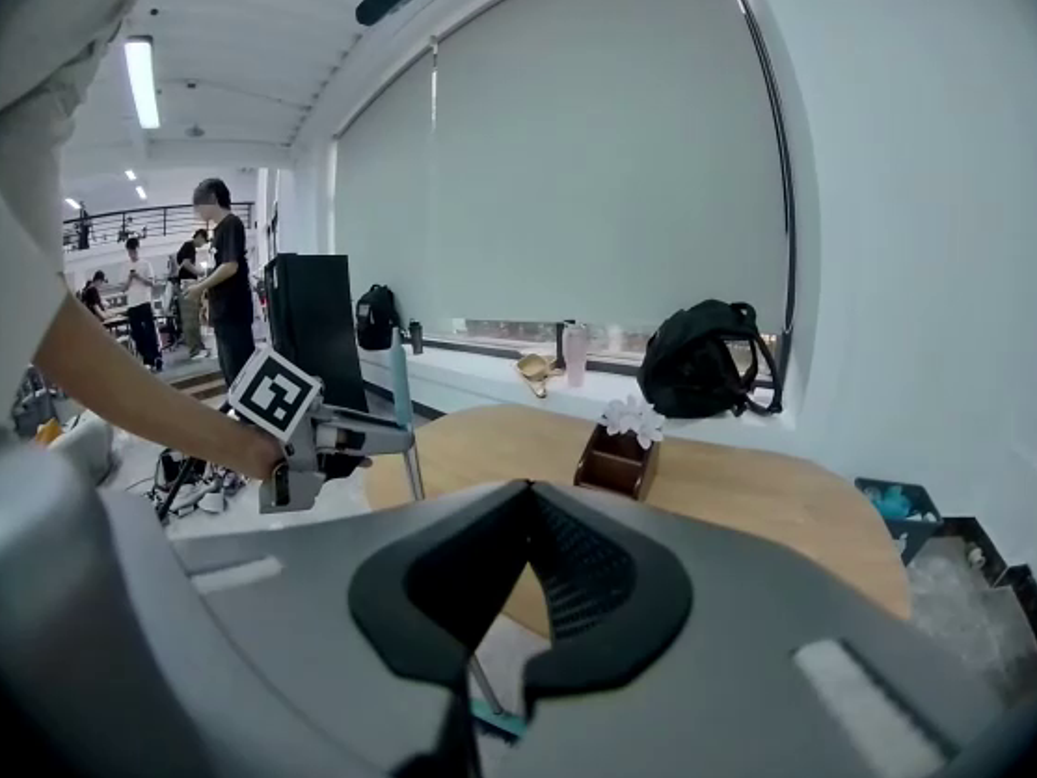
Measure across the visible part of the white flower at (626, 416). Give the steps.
True size ≈ 10.5 cm
Edges: (606, 408), (663, 430)
Apparent size = sqrt((663 - 606)^2 + (430 - 408)^2) = 61 px
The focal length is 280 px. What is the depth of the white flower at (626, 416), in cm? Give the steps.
Distance from the camera = focal length * true size / apparent size = 280 * 10.5 / 61 = 48.2 cm
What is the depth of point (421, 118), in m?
1.46
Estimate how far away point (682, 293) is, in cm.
97.1
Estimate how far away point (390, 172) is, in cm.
173.6
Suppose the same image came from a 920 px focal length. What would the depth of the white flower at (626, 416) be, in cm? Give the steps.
Distance from the camera = focal length * true size / apparent size = 920 * 10.5 / 61 = 158.4 cm
